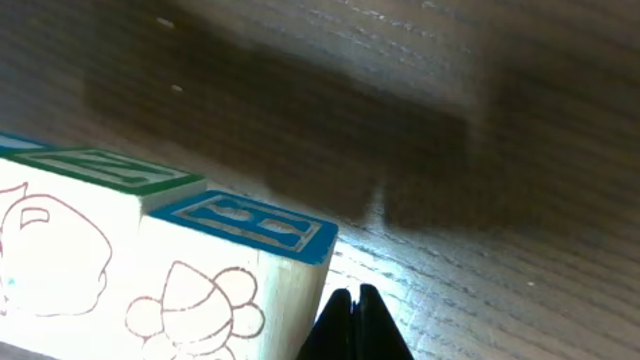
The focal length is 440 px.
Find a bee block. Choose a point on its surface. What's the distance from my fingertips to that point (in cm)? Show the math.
Where the fingertips would meet: at (344, 324), depth ≈ 9.5 cm
Bee block: at (233, 259), depth ≈ 7.0 cm
Ahead = object depth - fingertip depth = 7.0 - 9.5 = -2.5 cm
Right of the fingertips ≈ -1.8 cm
Down from the fingertips ≈ -2.0 cm
Straight-line distance = √(ahead² + right² + down²) = √((-2.5)² + (-1.8)² + (-2.0)²) = 3.7 cm
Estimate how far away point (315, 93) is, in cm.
11.0
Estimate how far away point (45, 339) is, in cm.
7.7
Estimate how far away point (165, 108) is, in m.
0.12
